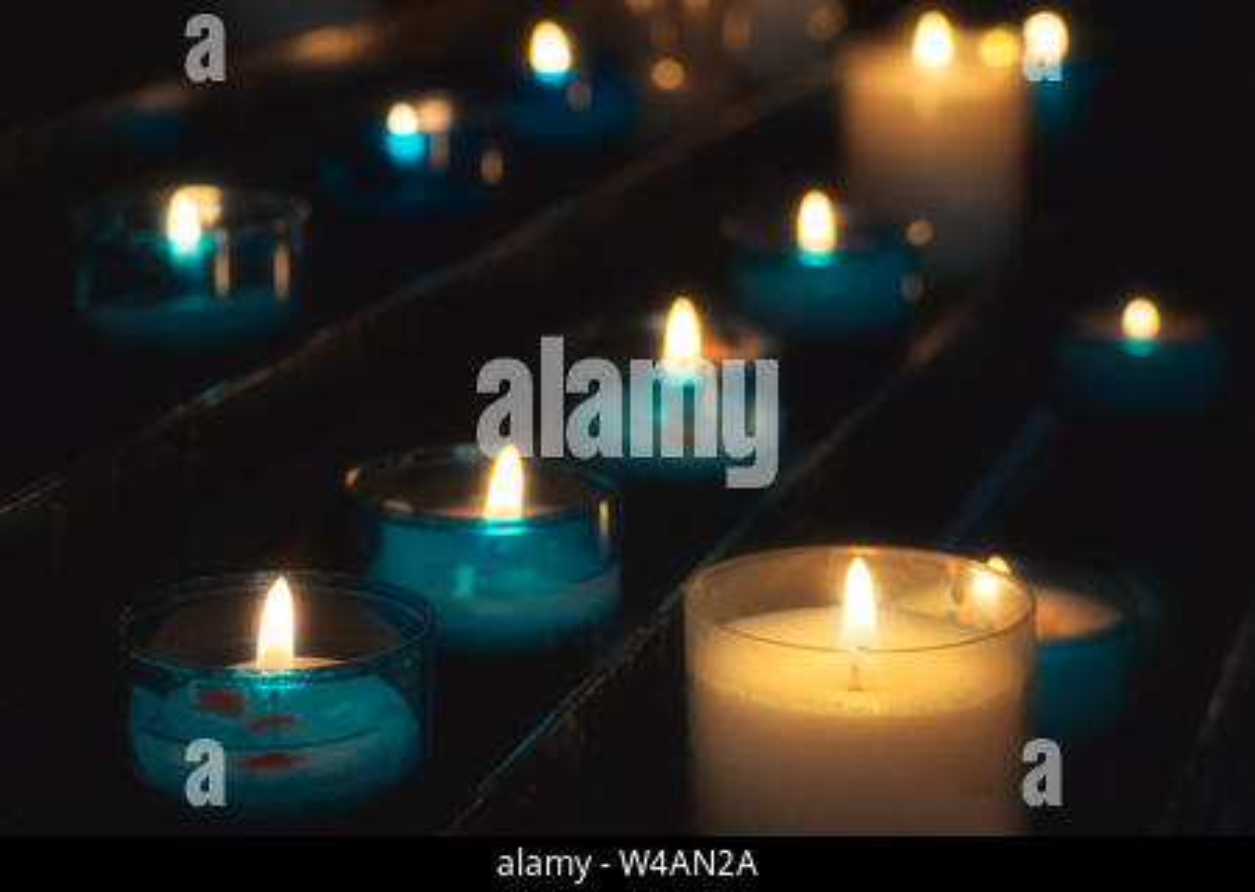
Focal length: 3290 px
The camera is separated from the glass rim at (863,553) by 0.586 m.
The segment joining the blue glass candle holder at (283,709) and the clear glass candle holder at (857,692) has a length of 0.093 m.
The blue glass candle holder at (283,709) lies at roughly 0.513 m from the camera.
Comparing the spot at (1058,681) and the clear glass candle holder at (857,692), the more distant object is the spot at (1058,681).
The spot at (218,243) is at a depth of 0.644 m.
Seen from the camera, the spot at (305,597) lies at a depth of 0.561 m.
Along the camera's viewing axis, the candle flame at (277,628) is 0.531 m out.
